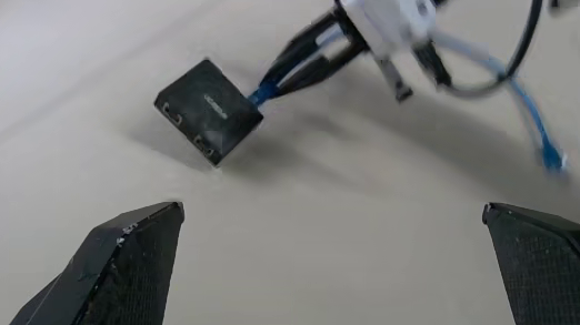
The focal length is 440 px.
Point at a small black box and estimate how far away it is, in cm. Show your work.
Position in the image: (202, 103)
Edge pixels: (179, 80), (240, 141)
Size in the image = √((240 - 179)² + (141 - 80)²) = 86 px
Actual size ≈ 5.6 cm
Depth = focal length · actual size / size in the image = 440 · 5.6 / 86 = 28.7 cm
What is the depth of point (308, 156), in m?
0.282
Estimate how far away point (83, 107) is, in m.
0.270
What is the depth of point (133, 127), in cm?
26.8
